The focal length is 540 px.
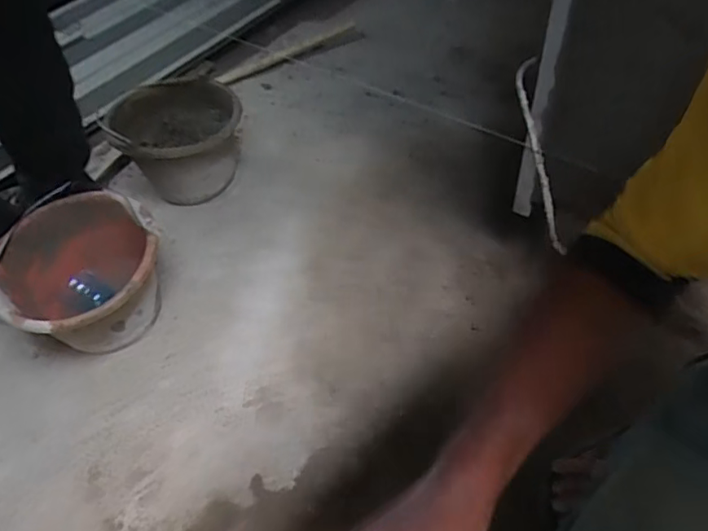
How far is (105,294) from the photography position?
806mm

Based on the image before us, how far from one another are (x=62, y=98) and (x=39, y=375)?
40.8 cm

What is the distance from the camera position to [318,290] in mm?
855

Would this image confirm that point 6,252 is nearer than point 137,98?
Yes

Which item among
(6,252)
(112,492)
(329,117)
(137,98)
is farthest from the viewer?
(329,117)

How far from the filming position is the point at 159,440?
72.7cm

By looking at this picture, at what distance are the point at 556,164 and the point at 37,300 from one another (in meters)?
0.76

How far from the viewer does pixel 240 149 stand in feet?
3.44

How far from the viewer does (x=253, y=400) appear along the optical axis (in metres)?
0.75

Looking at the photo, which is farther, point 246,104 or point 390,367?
point 246,104

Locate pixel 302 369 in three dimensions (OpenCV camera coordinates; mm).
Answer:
(-73, 148, 772)

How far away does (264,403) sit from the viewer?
0.75m

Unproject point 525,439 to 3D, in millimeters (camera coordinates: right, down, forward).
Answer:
(107, 109, 338)

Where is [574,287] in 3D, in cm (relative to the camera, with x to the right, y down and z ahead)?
(33.7, 3.4, 82.9)

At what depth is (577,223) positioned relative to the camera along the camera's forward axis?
0.76 meters

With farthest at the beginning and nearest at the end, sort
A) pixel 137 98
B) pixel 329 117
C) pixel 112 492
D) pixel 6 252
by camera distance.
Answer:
pixel 329 117 > pixel 137 98 > pixel 6 252 > pixel 112 492

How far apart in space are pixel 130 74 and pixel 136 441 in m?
0.79

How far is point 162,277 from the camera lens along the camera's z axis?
0.89 meters

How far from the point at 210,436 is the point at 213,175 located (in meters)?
0.47

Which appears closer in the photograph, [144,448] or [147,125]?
[144,448]

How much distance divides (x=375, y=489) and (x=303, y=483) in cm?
9.1

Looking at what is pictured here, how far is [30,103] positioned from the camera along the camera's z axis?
29.14 inches

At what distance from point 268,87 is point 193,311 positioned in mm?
537
